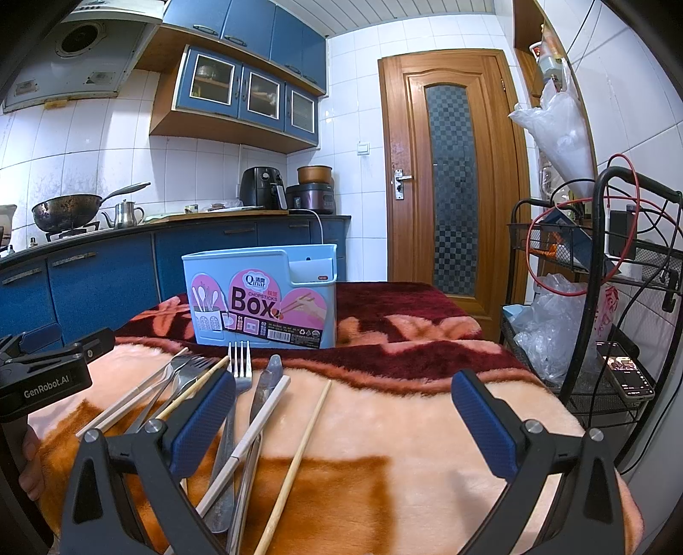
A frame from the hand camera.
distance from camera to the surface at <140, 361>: 24 cm
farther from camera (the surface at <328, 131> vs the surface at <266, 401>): the surface at <328, 131>
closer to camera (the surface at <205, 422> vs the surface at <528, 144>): the surface at <205, 422>
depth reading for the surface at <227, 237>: 92 cm
